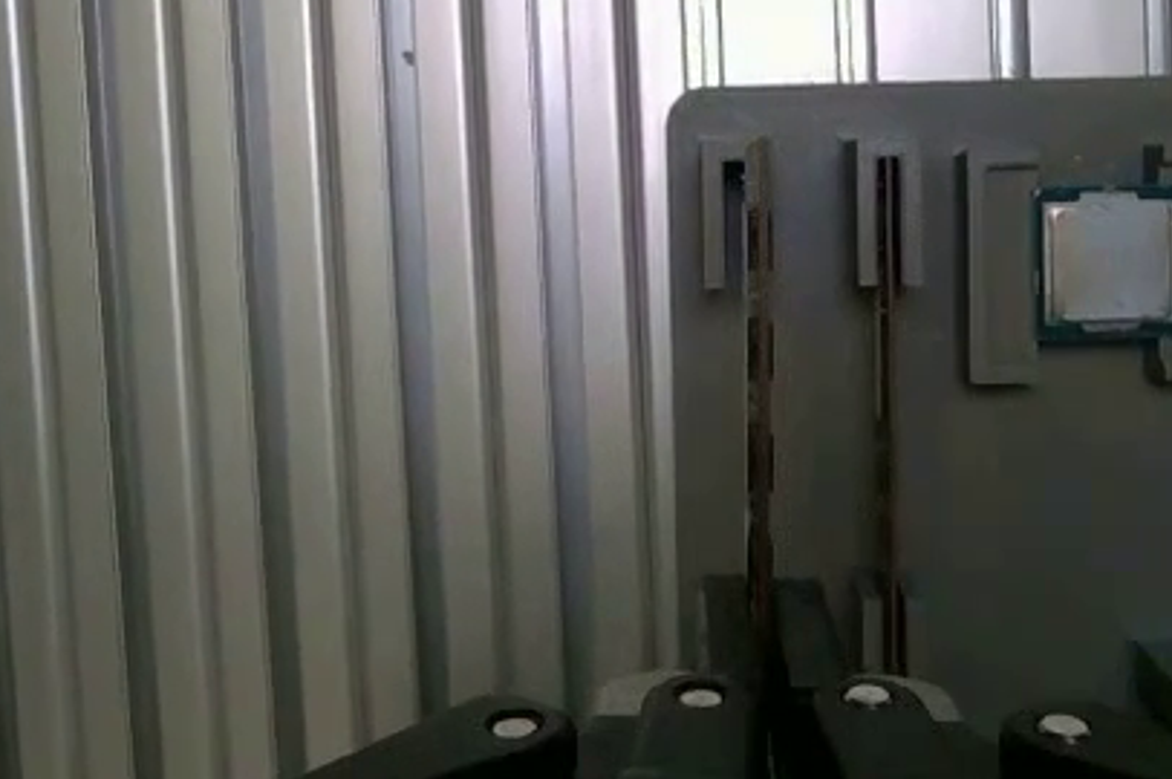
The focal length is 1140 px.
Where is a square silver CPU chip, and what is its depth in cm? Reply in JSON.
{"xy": [1109, 278], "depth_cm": 27.3}
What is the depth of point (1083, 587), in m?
0.29
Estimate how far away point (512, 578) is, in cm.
30.0
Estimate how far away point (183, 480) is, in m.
0.30
